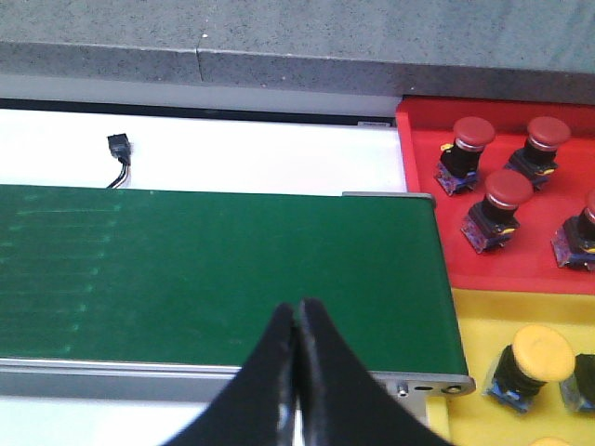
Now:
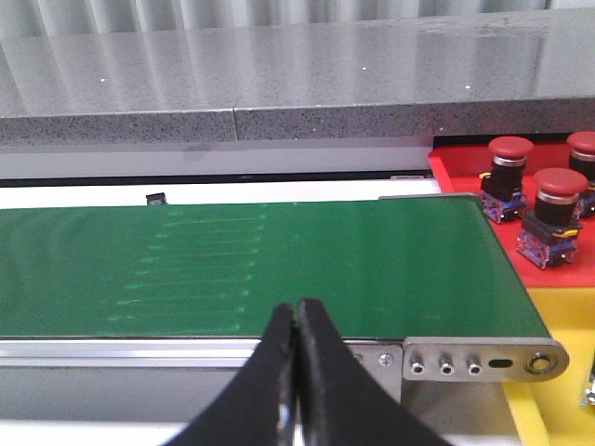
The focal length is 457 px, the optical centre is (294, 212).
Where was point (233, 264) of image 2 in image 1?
[205, 273]
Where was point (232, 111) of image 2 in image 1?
[196, 52]
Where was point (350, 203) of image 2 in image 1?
[314, 197]
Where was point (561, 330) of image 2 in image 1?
[481, 319]
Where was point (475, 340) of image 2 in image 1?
[406, 374]
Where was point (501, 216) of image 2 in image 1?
[453, 190]
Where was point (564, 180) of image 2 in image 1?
[511, 191]
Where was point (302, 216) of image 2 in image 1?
[269, 213]
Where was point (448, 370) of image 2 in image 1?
hidden
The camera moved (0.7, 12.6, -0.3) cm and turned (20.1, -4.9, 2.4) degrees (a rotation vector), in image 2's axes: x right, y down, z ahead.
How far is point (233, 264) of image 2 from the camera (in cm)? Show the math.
Same point in image 1: (205, 273)
Lens distortion: small
With the camera's turn undone = (205, 273) rotated by (-20.1, 4.9, -2.4) degrees = (244, 453)
Disparity in y = 453 - 264 = 189 px
Pixels from centre = 453 - 212 = 241 px
Depth = (focal length * move down - pixels from centre * move ahead) / disparity = (457 * 12.6 - 241 * (-0.3)) / 189 = (5758.2 - (-72.3)) / 189 = 5830.5 / 189 = 30.8 cm
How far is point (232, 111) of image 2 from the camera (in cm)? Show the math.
Same point in image 1: (196, 52)
Lens distortion: small
With the camera's turn undone = (196, 52) rotated by (-20.1, 4.9, -2.4) degrees = (238, 223)
Disparity in y = 223 - 111 = 112 px
Pixels from centre = 223 - 212 = 11 px
Depth = (focal length * move down - pixels from centre * move ahead) / disparity = (457 * 12.6 - 11 * (-0.3)) / 112 = (5758.2 - (-3.3)) / 112 = 5761.5 / 112 = 51.4 cm
